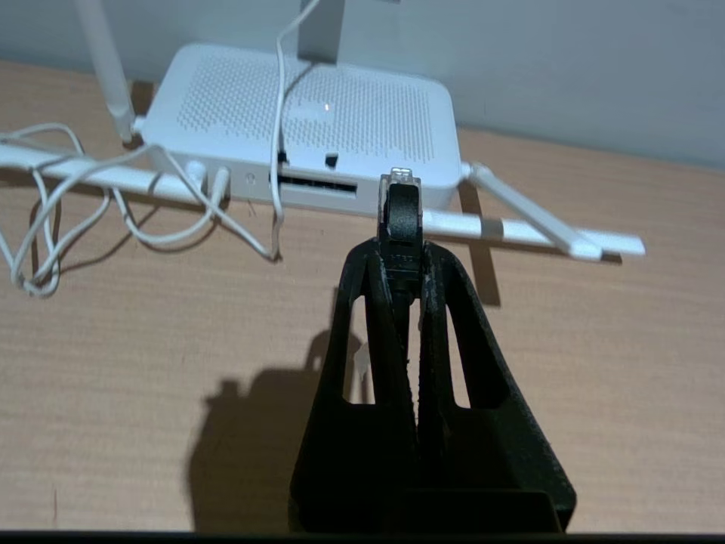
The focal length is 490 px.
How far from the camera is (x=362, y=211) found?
0.320 meters

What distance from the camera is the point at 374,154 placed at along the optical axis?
31.3 cm

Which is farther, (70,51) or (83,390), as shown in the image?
(70,51)

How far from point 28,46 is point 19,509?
0.316 metres

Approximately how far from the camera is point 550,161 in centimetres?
37.6

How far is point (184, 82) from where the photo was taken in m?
0.327

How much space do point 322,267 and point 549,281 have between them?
137 mm

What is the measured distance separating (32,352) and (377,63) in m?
0.290

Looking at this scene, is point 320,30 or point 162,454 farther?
point 320,30

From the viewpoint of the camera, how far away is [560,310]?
0.286 m

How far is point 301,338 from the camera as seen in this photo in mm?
252

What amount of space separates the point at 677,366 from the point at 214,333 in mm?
253

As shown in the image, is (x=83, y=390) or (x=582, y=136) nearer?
(x=83, y=390)

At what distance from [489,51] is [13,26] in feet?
1.096

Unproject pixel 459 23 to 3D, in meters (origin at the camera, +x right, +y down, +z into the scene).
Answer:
(0.068, -0.175, 0.348)

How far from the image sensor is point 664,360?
274 millimetres

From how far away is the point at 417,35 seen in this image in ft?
1.163

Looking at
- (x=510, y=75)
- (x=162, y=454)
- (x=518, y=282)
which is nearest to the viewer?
(x=162, y=454)

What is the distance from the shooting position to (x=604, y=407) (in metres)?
0.252

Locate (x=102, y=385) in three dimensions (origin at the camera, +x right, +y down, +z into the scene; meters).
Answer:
(-0.120, 0.052, 0.224)

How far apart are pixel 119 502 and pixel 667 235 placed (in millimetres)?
359

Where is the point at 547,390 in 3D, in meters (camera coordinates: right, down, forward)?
(0.095, 0.061, 0.254)

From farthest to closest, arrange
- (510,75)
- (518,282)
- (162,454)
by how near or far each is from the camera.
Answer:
(510,75), (518,282), (162,454)
